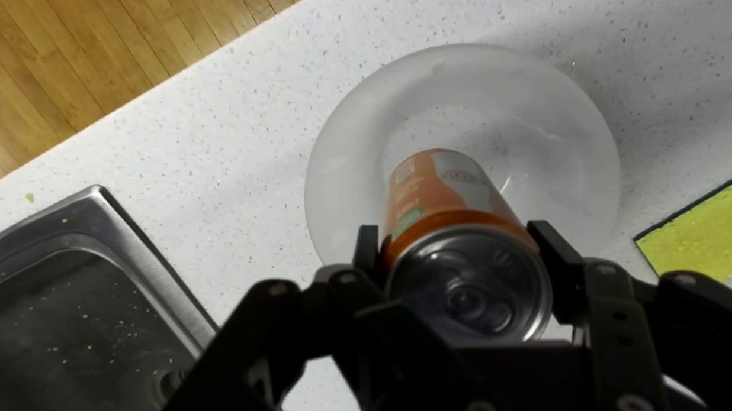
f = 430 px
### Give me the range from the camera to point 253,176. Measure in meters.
Roughly 0.370 meters.

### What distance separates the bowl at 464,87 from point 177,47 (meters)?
Just about 1.117 meters.

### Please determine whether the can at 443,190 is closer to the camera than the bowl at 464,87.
Yes.

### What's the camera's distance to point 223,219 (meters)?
0.387 meters.

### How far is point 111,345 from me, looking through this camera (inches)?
About 24.7 inches from the camera.

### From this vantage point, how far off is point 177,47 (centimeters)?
Estimated at 121.1 centimeters.

